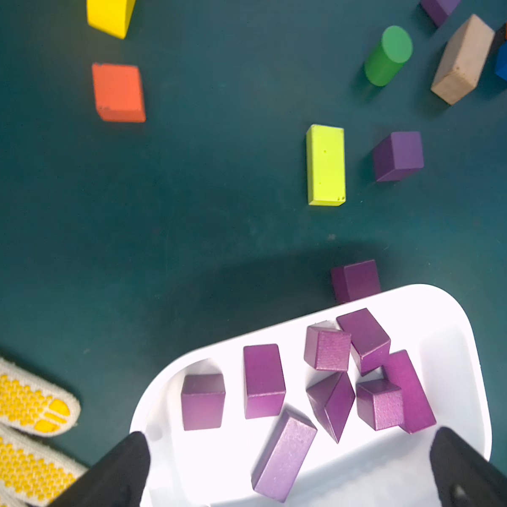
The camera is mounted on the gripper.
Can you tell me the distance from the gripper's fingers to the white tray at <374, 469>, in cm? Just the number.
20.8

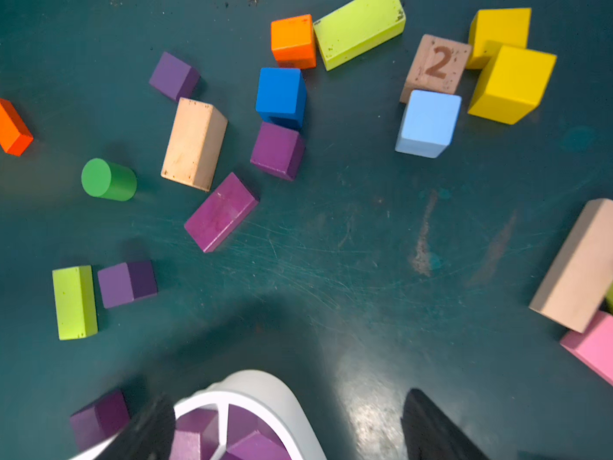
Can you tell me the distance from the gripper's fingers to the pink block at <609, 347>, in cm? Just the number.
21.1

